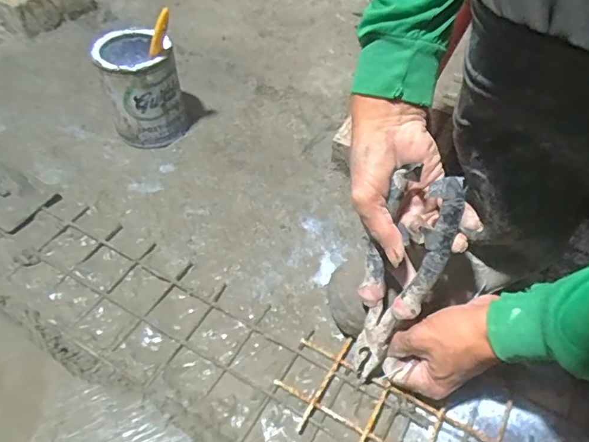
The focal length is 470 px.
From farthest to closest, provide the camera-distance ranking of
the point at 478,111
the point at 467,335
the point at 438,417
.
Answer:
the point at 438,417, the point at 467,335, the point at 478,111

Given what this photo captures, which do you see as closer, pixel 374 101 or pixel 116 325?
pixel 374 101

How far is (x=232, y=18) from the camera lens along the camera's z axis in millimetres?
943

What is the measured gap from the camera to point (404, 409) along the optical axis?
460 mm

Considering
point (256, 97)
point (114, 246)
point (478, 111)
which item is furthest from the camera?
point (256, 97)

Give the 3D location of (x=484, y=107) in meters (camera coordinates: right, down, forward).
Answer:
(0.130, -0.077, 0.320)

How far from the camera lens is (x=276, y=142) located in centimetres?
71.7

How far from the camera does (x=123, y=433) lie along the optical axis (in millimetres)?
419

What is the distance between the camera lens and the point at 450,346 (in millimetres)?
394

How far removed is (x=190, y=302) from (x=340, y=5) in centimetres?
73.7

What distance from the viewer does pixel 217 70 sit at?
0.833m

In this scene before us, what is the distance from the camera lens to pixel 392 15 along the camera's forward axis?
379 mm

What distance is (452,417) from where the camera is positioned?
1.508ft

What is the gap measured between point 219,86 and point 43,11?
1.188 ft

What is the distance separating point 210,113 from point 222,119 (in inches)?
1.15

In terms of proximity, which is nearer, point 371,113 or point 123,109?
point 371,113

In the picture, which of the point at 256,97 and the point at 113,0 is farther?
the point at 113,0

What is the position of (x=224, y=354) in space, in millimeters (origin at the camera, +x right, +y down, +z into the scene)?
(-72, 138, 496)

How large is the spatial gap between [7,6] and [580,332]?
965mm

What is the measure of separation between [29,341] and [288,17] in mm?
752

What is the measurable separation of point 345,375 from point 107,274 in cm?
29.2

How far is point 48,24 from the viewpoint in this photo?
2.915 ft

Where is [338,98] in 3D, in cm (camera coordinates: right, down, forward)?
(7.3, -20.3, 78.3)
